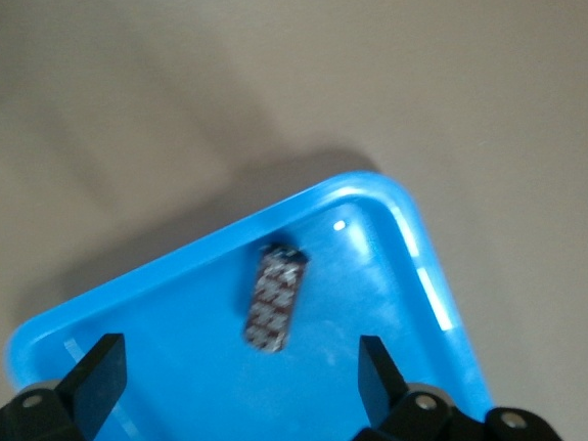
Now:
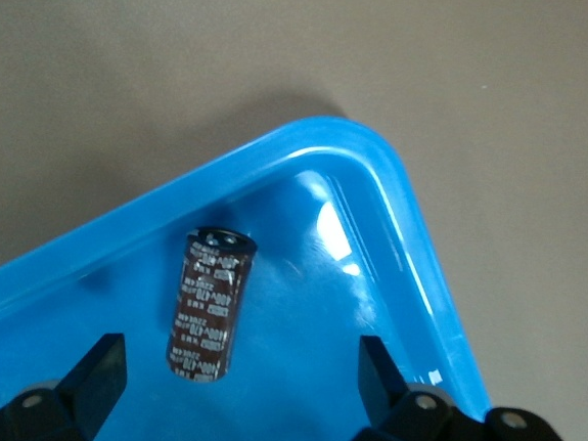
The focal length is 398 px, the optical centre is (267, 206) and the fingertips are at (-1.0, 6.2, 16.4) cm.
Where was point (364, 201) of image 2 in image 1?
[387, 228]
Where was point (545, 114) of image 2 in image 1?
[531, 161]
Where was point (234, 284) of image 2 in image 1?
[293, 284]
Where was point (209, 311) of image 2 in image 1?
[274, 302]
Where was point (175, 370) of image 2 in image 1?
[248, 344]
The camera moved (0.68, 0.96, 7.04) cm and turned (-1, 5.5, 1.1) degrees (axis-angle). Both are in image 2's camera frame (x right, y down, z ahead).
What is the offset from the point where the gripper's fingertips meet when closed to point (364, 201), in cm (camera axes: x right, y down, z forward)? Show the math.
Match in image 1: (387, 228)
Lens distortion: small
Without the rotation = (387, 228) rotated by (1, -5.5, -1.1) degrees = (347, 219)
Disparity in y = 219 - 201 = 18 px
Pixels from centre = 219 - 206 = 13 px
Depth = (focal length × move down - pixels from centre × move ahead) / disparity = (398 × 0.96 - 13 × 7.04) / 18 = (382.08 - 91.52) / 18 = 290.56 / 18 = 16.1 cm
Right of the camera = (x - centre x) × depth / focal length = (364 - 267) × 16.1 / 398 = 3.9 cm
Down from the camera = (y - centre y) × depth / focal length = (201 - 206) × 16.1 / 398 = -0.2 cm
From the fingertips = (right, down, depth) - fingertips = (3.9, -0.2, 16.1) - (-1.0, 6.2, 16.4) = (4.9, -6.4, -0.3) cm
Is that point where the fingertips would close? no
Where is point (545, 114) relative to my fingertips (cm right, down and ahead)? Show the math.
Match in image 1: (531, 161)
Lens distortion: small
Without the rotation = (531, 161) rotated by (1, -5.5, -1.1) degrees = (479, 152)
Disparity in x = 479 - 545 = -66 px
Pixels from centre = 479 - 267 = 212 px
Depth = (focal length × move right - pixels from centre × move ahead) / disparity = (398 × 0.68 - 212 × 7.04) / (-66) = (270.64 - 1492.48) / (-66) = -1221.84 / (-66) = 18.5 cm
Right of the camera ≈ 13.1 cm
Down from the camera ≈ -4.4 cm
From the fingertips = (right, down, depth) - fingertips = (13.1, -4.4, 18.5) - (-1.0, 6.2, 16.4) = (14.1, -10.6, 2.1) cm
Is that point where the fingertips would close? no
